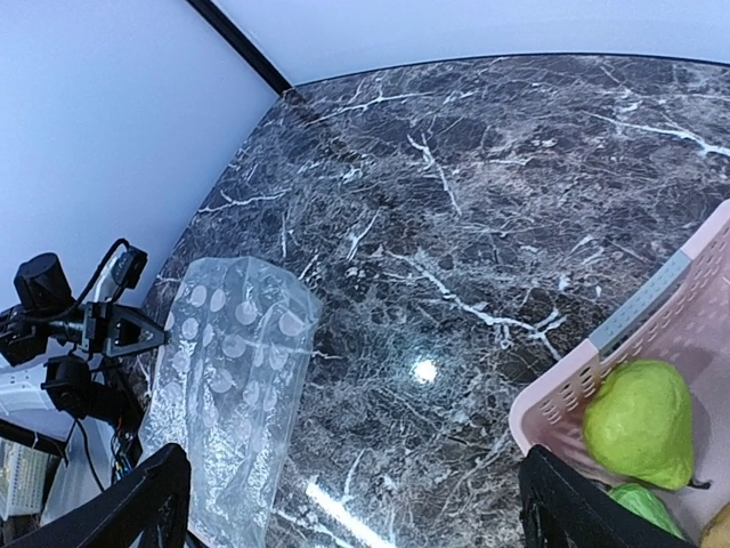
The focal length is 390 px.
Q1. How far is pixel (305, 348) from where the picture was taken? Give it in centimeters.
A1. Roughly 41.0 centimeters

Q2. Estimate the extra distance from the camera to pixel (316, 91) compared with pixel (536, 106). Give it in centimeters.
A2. Roughly 33.7 centimeters

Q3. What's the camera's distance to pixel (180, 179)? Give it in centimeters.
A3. Roughly 77.2 centimeters

